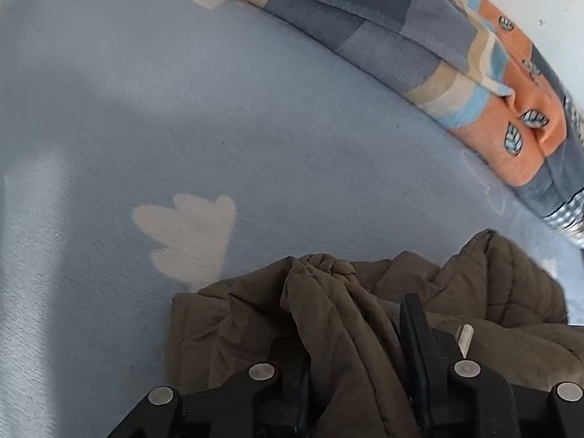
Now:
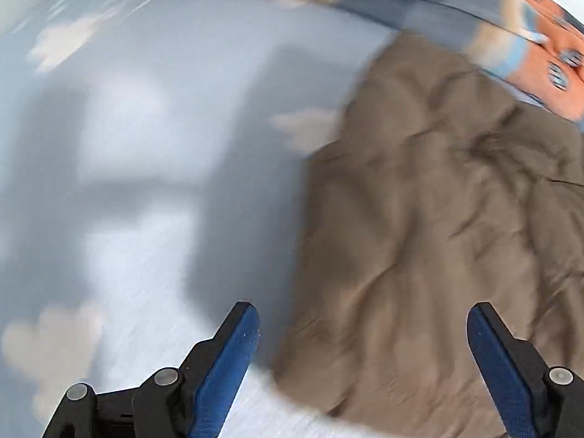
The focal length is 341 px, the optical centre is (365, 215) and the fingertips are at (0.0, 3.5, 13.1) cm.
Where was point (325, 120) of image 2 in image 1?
[211, 222]
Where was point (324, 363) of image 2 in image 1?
out of view
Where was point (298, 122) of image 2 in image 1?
[176, 225]
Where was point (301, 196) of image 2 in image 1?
[165, 354]
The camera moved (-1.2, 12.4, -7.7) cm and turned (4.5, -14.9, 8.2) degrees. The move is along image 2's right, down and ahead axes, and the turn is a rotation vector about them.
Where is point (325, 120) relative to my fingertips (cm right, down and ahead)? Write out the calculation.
In image 1: (211, 222)
Lens distortion: small
Without the rotation = (211, 222) rotated by (-4.5, 14.9, -8.2) degrees = (312, 262)
Disparity in y = 262 - 120 = 142 px
Pixels from centre = 262 - 215 = 47 px
Depth = (focal length * move down - pixels from centre * move ahead) / disparity = (341 * 12.4 - 47 * (-7.7)) / 142 = (4228.4 - (-361.9)) / 142 = 4590.3 / 142 = 32.3 cm
Right of the camera ~ -3.9 cm
Down from the camera ~ -9.3 cm
From the fingertips = (right, down, depth) - fingertips = (-3.9, -9.3, 32.3) - (0.0, 3.5, 13.1) = (-3.9, -12.8, 19.2) cm
Between the fingers? no
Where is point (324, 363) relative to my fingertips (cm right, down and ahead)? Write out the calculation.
In image 1: out of view, so can't triangulate
Estimated depth ~ 14.6 cm
Right of the camera ~ -1.9 cm
Down from the camera ~ 6.8 cm
From the fingertips = (right, down, depth) - fingertips = (-1.9, 6.8, 14.6) - (0.0, 3.5, 13.1) = (-1.9, 3.3, 1.5) cm
Between the fingers? no
